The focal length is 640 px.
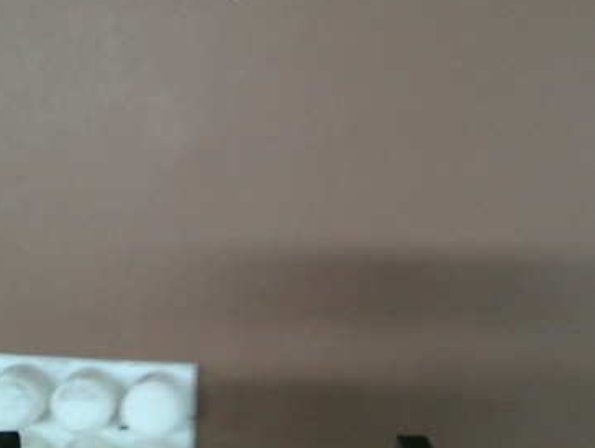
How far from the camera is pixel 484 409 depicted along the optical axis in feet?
0.981

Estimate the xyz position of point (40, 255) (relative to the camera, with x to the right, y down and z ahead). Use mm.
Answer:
(-120, 15, 289)

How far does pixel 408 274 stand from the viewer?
0.294 metres

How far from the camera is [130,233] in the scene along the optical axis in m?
0.290

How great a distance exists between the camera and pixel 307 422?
29.8cm

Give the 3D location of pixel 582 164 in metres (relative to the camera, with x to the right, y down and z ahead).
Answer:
(0.128, -0.027, 0.293)

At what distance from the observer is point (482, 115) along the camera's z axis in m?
0.290

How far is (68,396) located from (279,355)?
0.098 metres

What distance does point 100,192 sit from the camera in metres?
0.288

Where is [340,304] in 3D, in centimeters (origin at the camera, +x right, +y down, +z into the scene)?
(1.9, 3.7, 29.4)

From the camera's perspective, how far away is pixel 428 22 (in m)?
0.286

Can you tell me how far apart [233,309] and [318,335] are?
0.041 meters

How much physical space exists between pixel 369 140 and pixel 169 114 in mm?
92

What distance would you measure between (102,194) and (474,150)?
171mm

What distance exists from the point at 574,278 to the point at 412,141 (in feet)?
0.317

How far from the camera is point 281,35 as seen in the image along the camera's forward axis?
28.5 centimetres

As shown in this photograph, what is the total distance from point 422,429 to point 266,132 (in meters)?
0.155

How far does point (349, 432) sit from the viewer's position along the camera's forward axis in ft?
0.978
